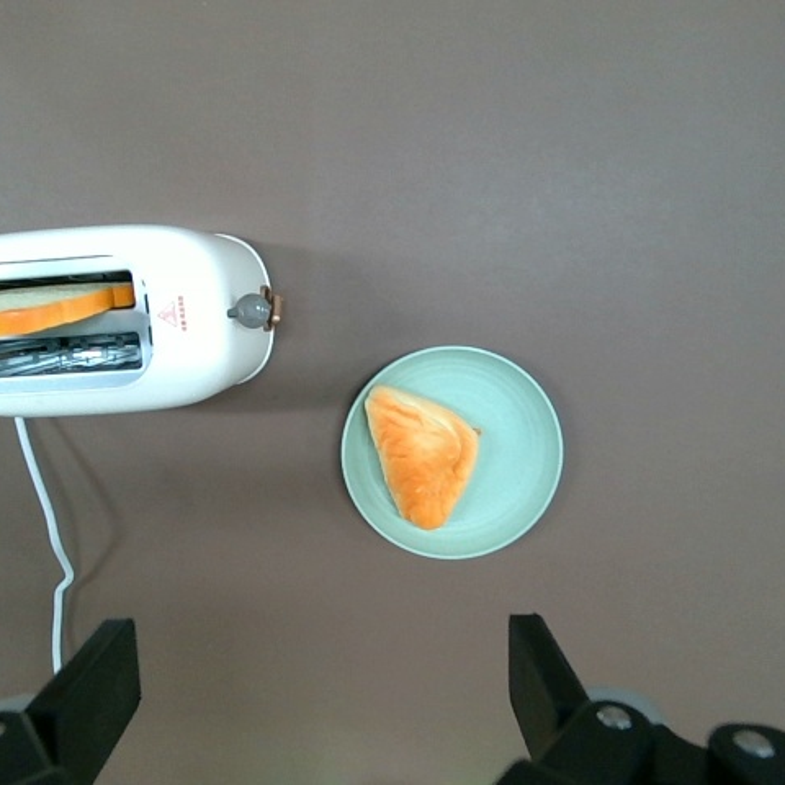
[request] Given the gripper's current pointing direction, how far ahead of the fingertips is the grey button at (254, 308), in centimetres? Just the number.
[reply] 29.7
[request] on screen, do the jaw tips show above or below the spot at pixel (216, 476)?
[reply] Below
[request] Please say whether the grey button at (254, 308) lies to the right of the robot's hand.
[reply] Nope
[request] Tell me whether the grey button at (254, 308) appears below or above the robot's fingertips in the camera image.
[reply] Above
